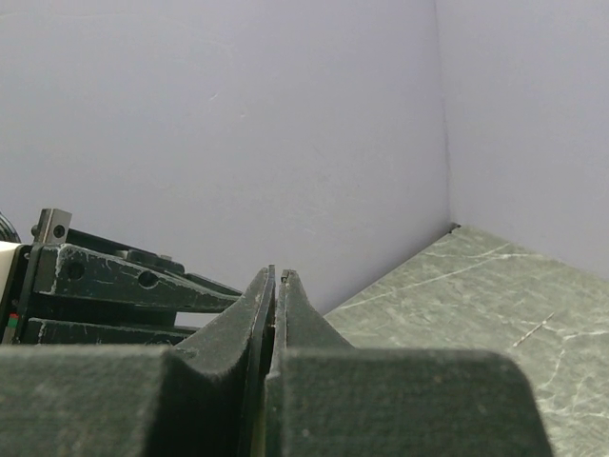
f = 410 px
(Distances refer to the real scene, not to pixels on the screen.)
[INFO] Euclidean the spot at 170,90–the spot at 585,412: 70.3 centimetres
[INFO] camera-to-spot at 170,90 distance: 56.1 centimetres
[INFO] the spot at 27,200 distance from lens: 51.0 centimetres
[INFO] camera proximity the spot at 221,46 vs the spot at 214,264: the spot at 221,46
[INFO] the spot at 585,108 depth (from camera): 62.8 centimetres
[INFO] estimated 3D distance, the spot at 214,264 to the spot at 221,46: 33.5 centimetres
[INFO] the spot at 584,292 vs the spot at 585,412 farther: the spot at 584,292
